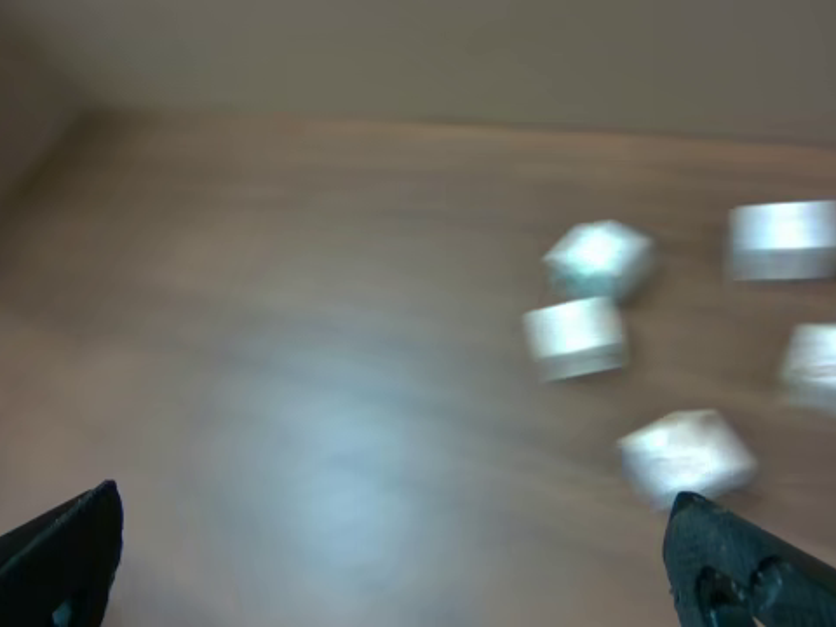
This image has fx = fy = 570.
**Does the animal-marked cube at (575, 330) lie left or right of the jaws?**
Right.

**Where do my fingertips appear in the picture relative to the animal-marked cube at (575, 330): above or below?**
Below.

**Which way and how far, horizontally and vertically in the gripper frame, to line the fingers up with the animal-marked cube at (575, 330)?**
3.6 in right, then 2.2 in down.

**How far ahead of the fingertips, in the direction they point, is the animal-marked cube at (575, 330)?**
7.4 in.

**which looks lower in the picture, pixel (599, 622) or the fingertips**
Pixel (599, 622).

